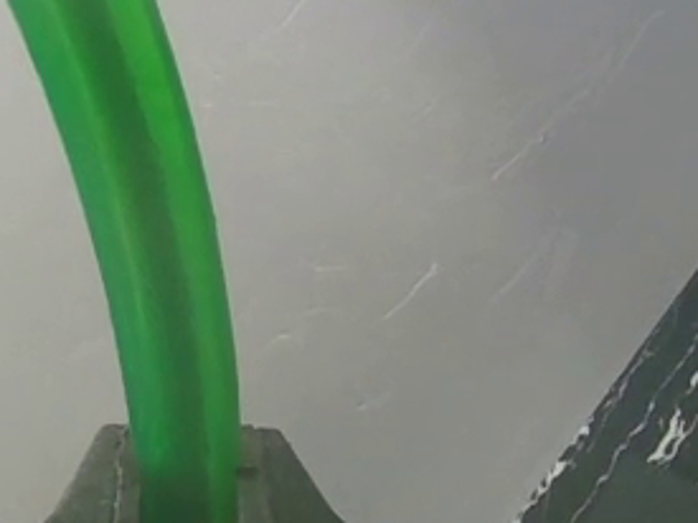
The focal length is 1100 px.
is the camera less than 18 inches away from point (585, 211)
Return a boolean.
False
How far off is point (684, 107) from whoever took this picture?
Roughly 32.4 inches
Estimate the camera's range to point (559, 453).
Roughly 32.5 inches
What's the distance to point (437, 316) from the camera position?
Roughly 32.8 inches
how far away is point (343, 59) from the camera in this shot
Roughly 30.6 inches
Please tell me the depth of point (222, 209) as seen from the camera.
Roughly 31.1 inches
Point (77, 443) — depth?
Roughly 32.1 inches
